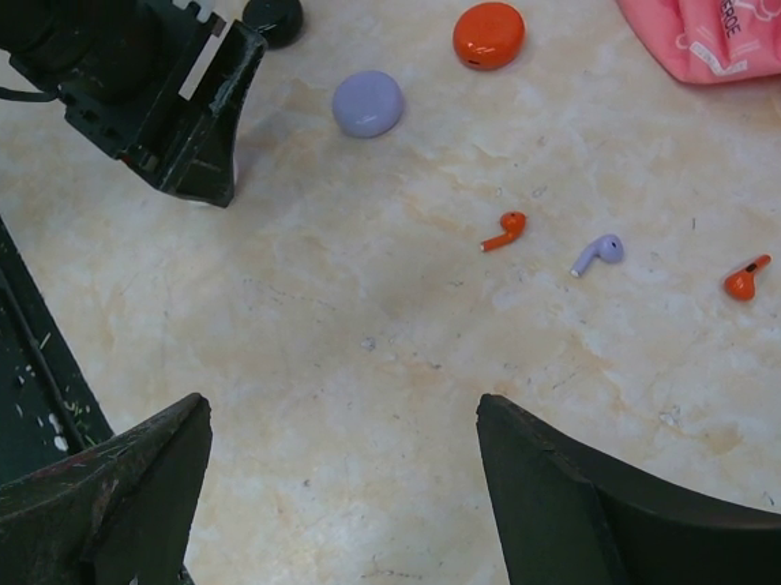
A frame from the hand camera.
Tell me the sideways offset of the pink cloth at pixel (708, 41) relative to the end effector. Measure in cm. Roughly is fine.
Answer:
Should be 21 cm right.
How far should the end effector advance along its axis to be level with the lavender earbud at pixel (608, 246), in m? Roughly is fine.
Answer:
Approximately 0.16 m.
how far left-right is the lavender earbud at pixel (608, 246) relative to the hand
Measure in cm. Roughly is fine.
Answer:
Best guess: 15 cm right.
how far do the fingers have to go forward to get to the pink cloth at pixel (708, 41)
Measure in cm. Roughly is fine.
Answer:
26 cm from the fingertips.
